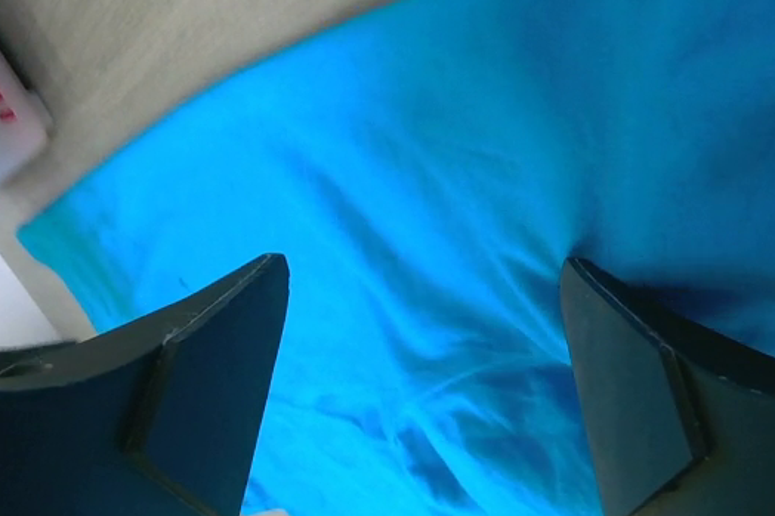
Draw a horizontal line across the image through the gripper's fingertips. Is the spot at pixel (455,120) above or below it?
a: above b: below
a
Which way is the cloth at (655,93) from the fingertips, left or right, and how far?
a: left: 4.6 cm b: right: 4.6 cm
b
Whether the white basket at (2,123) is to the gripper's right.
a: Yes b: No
b
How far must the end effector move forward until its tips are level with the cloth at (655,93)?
0.6 cm.
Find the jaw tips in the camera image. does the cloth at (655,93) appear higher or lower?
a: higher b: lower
a
